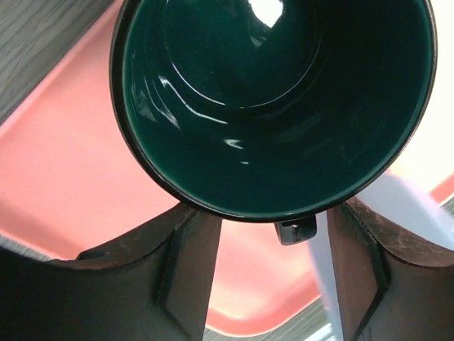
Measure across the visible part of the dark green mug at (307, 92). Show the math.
Actual span ≈ 8.2 cm
Edge pixels: (112, 92), (429, 92)
Span in the image = 429 - 112 = 317 px
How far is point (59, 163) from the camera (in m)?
0.178
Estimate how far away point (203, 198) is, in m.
0.097
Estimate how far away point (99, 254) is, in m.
0.074
